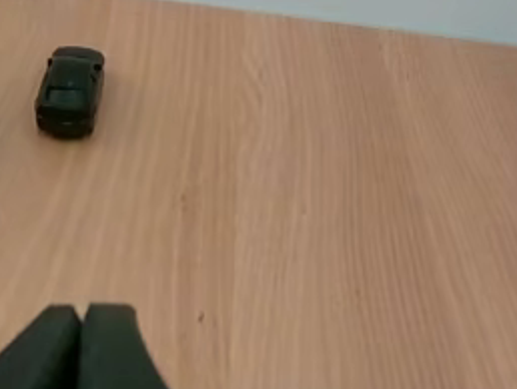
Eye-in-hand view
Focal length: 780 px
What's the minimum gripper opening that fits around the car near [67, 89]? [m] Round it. 0.03 metres.
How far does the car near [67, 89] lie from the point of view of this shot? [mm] 358 millimetres.
